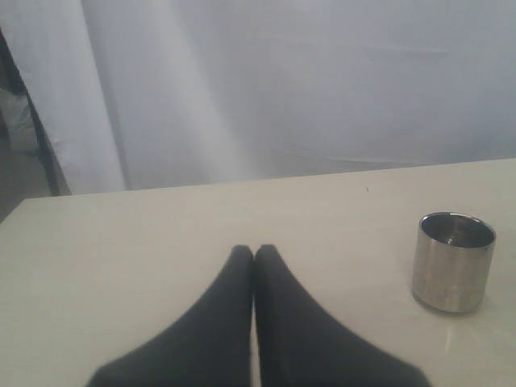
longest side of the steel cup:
3.8 in
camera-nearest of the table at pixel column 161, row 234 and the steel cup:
the steel cup
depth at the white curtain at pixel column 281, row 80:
32.6 in
